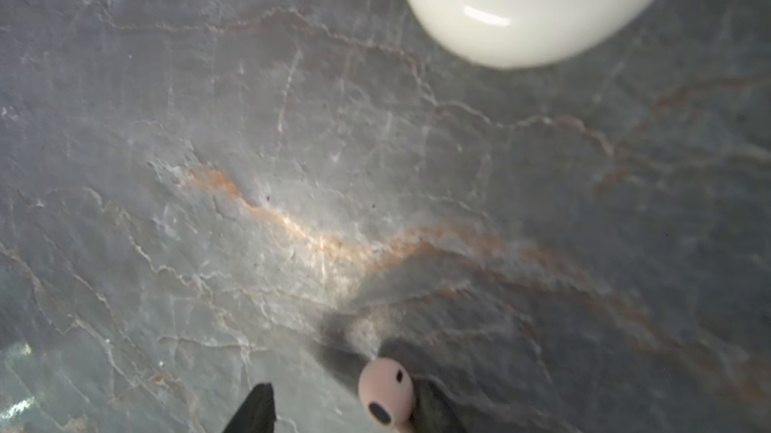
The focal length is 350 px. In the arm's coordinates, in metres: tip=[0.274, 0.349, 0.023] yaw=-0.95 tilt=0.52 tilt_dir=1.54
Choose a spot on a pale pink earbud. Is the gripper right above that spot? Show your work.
Pale pink earbud: pixel (384, 381)
Where the gripper would land: (355, 378)
Offset right in the picture ≈ 0.010 m
Offset up in the picture ≈ 0.006 m
Picture right, in the arm's axes = (cos(yaw), sin(yaw)) = (cos(-0.95), sin(-0.95)) = (0.582, -0.813)
Picture up, in the arm's axes = (-sin(yaw), cos(yaw)) = (0.813, 0.582)
Move = offset right · picture right + offset up · picture up = 0.010 · (0.582, -0.813) + 0.006 · (0.813, 0.582) = (0.011, -0.005) m
Goal = tip + move = (0.274, 0.349) + (0.011, -0.005) = (0.285, 0.344) m
Distance to move = √(0.011² + (-0.005)²) = 0.012 m
Lined up (within 0.02 m)? 0.012 < 0.02, so yes
